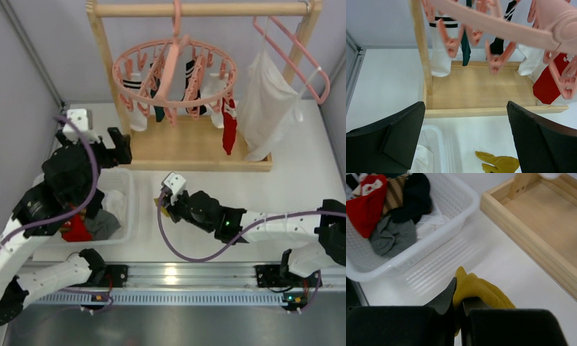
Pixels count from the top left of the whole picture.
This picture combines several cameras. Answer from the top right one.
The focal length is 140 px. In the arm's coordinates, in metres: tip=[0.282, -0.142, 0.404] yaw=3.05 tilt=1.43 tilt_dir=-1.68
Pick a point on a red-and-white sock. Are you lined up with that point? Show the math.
Red-and-white sock: at (546, 84)
Spot straight below the gripper: (451, 151)
Offset right in the image ≈ 0.267 m
Offset up in the image ≈ 0.165 m
Image right, in the arm's axes = (cos(yaw), sin(yaw)) = (cos(3.05), sin(3.05)) = (-0.996, 0.091)
Image up, in the arm's axes = (-sin(yaw), cos(yaw)) = (-0.091, -0.996)
Move = offset right · image right + offset up · image up = 0.267 · (-0.996, 0.091) + 0.165 · (-0.091, -0.996) = (-0.281, -0.140) m
Goal = tip + move = (0.282, -0.142) + (-0.281, -0.140) = (0.001, -0.282) m
Length of the move = √((-0.281)² + (-0.140)²) = 0.314 m
Lined up (within 0.02 m)? 0.314 ≥ 0.02, so no
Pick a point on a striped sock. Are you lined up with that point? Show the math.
Striped sock: at (440, 54)
Spot straight below the gripper: (451, 151)
Offset right in the image ≈ -0.054 m
Offset up in the image ≈ 0.245 m
Image right, in the arm's axes = (cos(yaw), sin(yaw)) = (cos(3.05), sin(3.05)) = (-0.996, 0.091)
Image up, in the arm's axes = (-sin(yaw), cos(yaw)) = (-0.091, -0.996)
Move = offset right · image right + offset up · image up = -0.054 · (-0.996, 0.091) + 0.245 · (-0.091, -0.996) = (0.031, -0.249) m
Goal = tip + move = (0.282, -0.142) + (0.031, -0.249) = (0.313, -0.391) m
Length of the move = √(0.031² + (-0.249)²) = 0.251 m
Lined up (within 0.02 m)? 0.251 ≥ 0.02, so no
